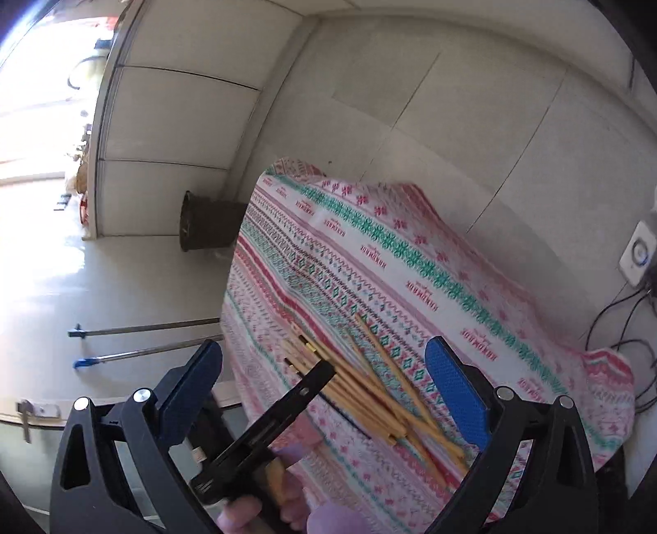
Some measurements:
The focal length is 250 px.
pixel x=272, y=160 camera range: 94.6 cm
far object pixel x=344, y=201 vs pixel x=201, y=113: Pixel x=201, y=113
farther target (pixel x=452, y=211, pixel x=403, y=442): Pixel x=452, y=211
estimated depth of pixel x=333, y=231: 32.1 cm
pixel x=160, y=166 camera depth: 85.0 cm
